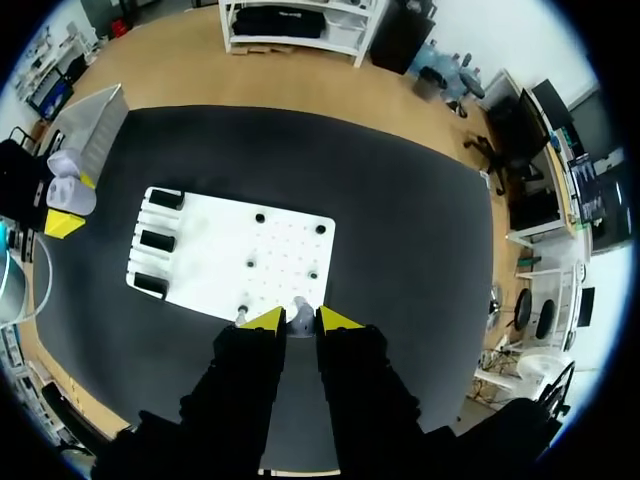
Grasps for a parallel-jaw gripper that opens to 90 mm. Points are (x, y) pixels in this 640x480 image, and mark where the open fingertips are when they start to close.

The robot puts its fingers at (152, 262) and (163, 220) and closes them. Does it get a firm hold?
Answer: Yes

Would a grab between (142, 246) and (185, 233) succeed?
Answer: Yes

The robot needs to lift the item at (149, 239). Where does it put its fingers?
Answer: [[160, 257], [166, 228]]

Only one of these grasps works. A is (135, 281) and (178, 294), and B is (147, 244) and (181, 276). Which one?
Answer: A

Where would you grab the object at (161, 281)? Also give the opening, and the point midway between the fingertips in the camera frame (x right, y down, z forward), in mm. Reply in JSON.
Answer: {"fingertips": [[153, 298], [158, 269]], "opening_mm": 44, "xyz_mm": [-213, 72, 235]}

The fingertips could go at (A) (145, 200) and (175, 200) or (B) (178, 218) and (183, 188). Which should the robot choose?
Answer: B

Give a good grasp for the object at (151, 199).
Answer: [[167, 216], [175, 188]]

